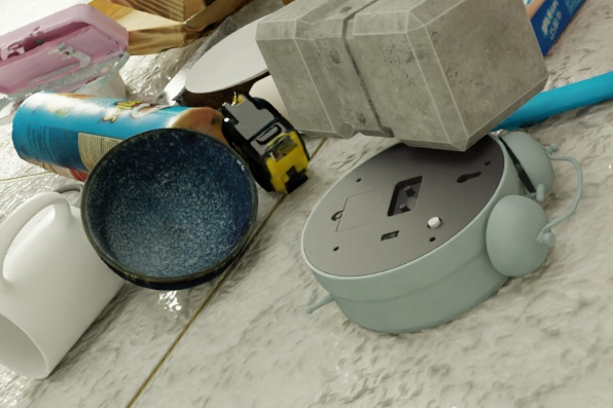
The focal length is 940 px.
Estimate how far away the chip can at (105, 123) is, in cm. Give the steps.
Edges: (12, 119), (225, 142)
True size parallel to the image plane ≈ 17.5 cm
Size in the image = sqrt((225 - 12)^2 + (142 - 119)^2) = 214 px
Distance = focal length * true size / size in the image = 940 * 17.5 / 214 = 76.9 cm
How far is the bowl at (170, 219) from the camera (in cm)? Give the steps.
Edges: (81, 209), (257, 209)
True size parallel to the image plane ≈ 11.9 cm
Size in the image = 257 - 81 = 176 px
Distance = focal length * true size / size in the image = 940 * 11.9 / 176 = 63.6 cm
